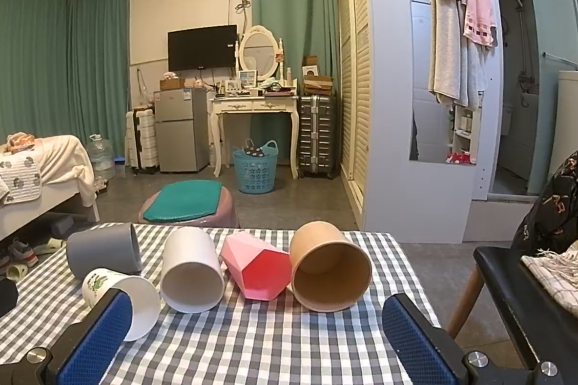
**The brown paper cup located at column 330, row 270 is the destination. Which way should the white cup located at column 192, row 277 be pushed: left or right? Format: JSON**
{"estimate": "right"}

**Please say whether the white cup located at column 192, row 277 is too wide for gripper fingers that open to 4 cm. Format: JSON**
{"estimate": true}

